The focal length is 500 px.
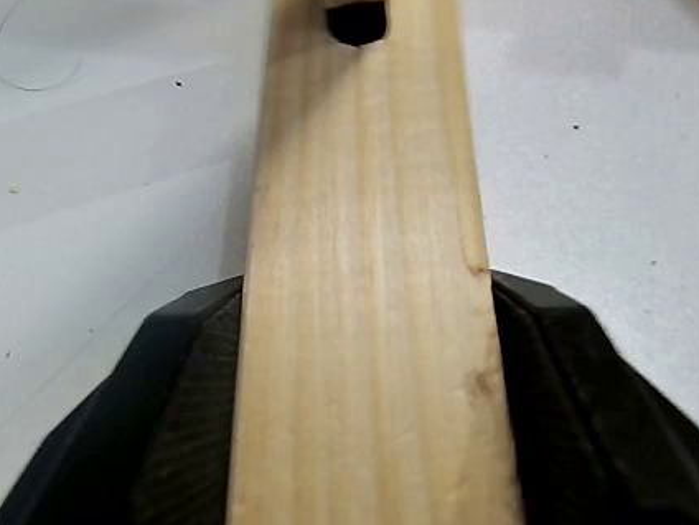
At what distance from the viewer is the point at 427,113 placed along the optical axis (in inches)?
3.57

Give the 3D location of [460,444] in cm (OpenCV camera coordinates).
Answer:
(1.5, 2.4, 6.7)

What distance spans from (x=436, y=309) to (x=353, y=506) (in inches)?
1.15

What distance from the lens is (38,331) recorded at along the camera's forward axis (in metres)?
0.094

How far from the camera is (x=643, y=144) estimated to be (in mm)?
103

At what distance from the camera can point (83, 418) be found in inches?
2.40

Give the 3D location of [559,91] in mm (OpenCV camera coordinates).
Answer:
(46, -37, 109)

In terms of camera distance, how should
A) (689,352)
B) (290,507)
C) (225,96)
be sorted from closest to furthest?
(290,507) < (689,352) < (225,96)

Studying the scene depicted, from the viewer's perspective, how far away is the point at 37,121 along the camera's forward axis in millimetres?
112

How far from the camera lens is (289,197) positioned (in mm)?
86

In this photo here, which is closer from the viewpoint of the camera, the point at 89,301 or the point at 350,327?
the point at 350,327

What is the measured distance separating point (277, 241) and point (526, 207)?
0.165ft

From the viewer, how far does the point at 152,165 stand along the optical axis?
0.106 m

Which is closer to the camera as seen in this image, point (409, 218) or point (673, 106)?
point (409, 218)

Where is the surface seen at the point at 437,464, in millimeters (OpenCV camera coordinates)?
(12, 27, 67)

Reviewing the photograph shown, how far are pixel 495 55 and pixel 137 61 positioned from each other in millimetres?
83

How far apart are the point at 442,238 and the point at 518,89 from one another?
0.049 m

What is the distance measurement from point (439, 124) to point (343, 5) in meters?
0.029

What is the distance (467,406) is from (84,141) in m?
0.096

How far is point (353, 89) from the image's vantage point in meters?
0.094

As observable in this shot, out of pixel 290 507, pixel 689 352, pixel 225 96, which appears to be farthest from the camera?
pixel 225 96

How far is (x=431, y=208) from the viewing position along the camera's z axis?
83 millimetres
